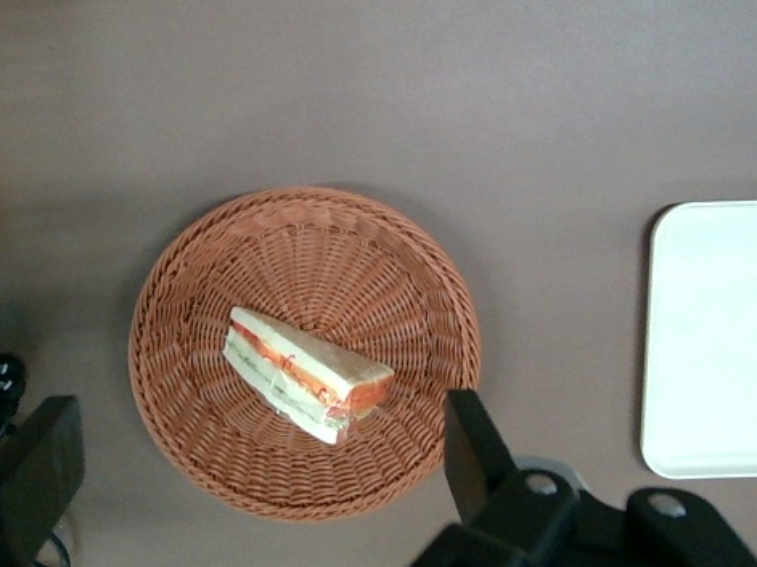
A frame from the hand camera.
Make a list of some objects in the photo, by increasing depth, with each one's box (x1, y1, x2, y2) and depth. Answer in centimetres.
- wrapped sandwich: [223, 307, 394, 443]; 47.0 cm
- brown wicker basket: [130, 188, 481, 520]; 55.5 cm

